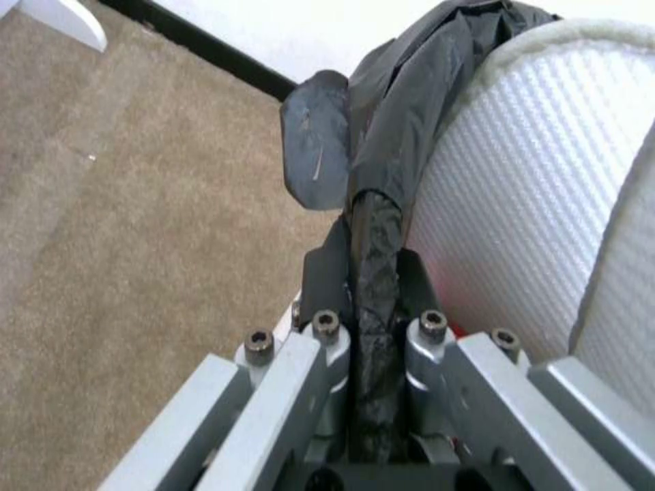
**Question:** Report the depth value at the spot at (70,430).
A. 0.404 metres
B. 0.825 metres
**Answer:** A. 0.404 metres

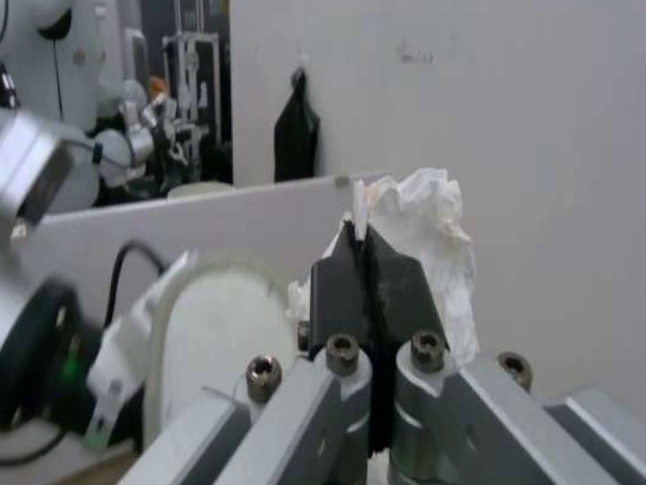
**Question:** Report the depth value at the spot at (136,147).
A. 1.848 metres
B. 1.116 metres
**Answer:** B. 1.116 metres

